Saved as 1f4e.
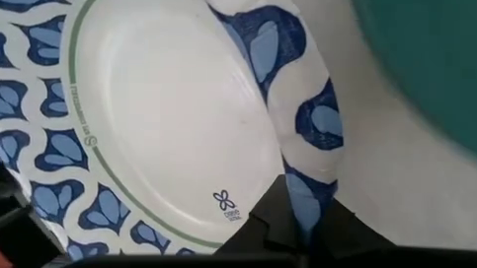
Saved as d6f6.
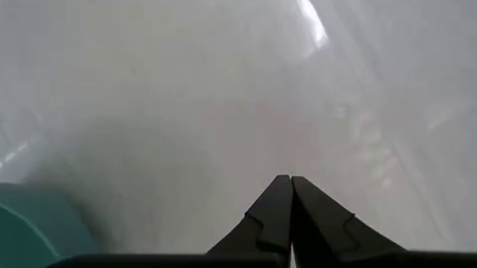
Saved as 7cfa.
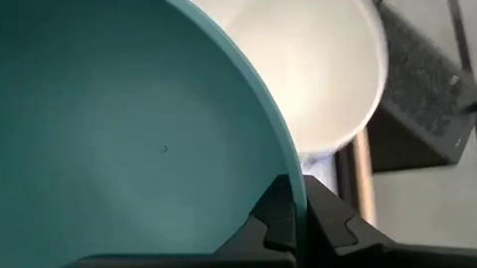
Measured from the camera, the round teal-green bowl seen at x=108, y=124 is 14 cm away.
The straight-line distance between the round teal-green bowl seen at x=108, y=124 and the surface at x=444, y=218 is 144 cm.
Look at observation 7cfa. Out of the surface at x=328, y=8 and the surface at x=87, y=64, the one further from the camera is the surface at x=328, y=8.
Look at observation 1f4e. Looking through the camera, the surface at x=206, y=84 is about 14 cm away.
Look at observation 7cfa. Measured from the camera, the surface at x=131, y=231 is 15 cm away.
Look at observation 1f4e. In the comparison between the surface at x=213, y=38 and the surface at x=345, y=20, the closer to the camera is the surface at x=213, y=38.
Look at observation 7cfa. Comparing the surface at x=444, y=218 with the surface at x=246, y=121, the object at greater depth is the surface at x=444, y=218.
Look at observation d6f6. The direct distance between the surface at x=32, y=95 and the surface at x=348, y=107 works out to 25 cm.
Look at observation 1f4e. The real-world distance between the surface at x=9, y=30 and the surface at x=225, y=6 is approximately 13 cm.
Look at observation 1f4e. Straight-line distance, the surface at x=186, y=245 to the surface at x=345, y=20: 14 cm.
